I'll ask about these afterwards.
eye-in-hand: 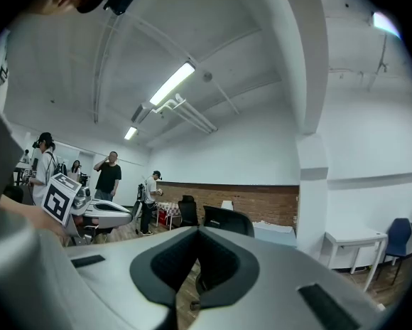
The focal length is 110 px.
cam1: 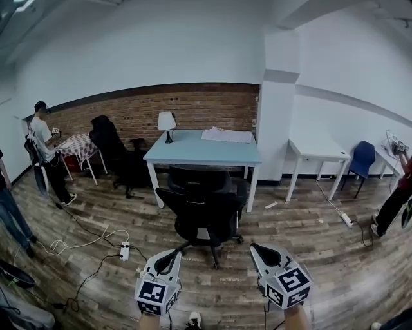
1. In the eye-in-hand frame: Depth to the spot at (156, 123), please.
2.98 meters.
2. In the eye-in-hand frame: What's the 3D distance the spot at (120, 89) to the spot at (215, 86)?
2.08 meters.
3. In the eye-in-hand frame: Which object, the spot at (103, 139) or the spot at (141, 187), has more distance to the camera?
The spot at (103, 139).
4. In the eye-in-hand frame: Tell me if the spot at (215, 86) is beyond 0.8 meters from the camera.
Yes.
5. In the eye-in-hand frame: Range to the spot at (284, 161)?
1.43 meters.
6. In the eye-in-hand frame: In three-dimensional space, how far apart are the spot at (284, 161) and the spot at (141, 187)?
2.69 meters.
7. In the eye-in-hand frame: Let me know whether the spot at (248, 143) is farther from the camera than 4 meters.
No.
